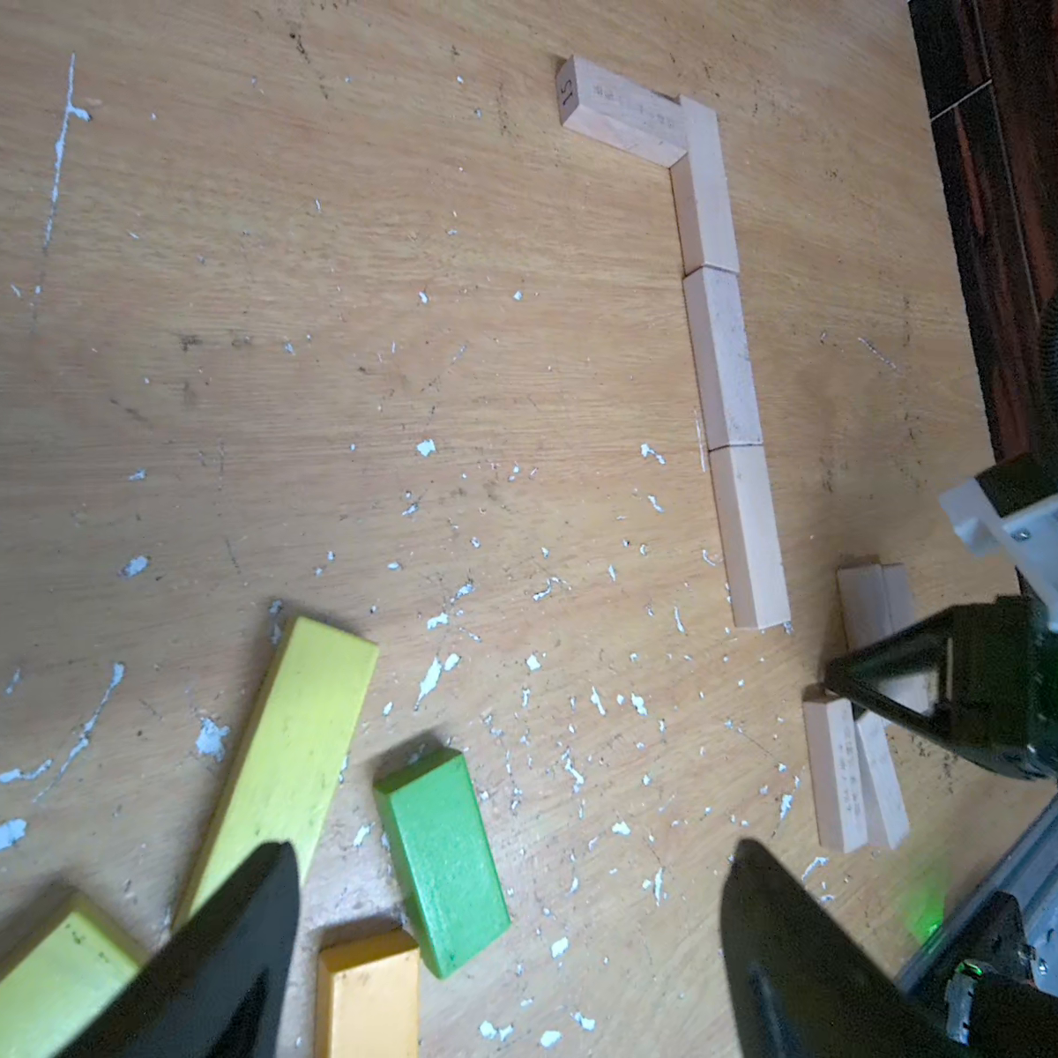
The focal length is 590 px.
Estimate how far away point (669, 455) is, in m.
0.302
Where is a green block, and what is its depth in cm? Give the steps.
Location: (441, 861)
Opposite edges: (394, 869), (490, 843)
Apparent size = sqrt((490 - 394)^2 + (869 - 843)^2) = 99 px
Actual size ≈ 3.3 cm
Distance from the camera = focal length * actual size / apparent size = 590 * 3.3 / 99 = 19.7 cm
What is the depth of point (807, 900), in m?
0.081
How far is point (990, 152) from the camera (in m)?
0.557
